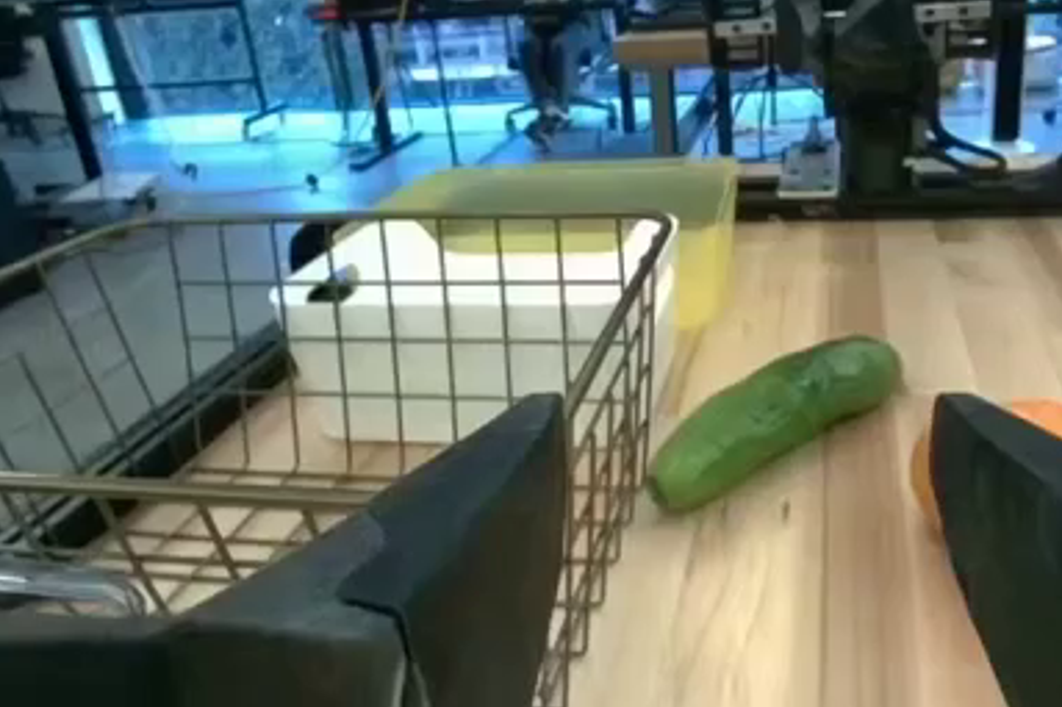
> How wide is the green cucumber where the fingers would close on it (metres)? A rough figure will do. Number only.
0.04
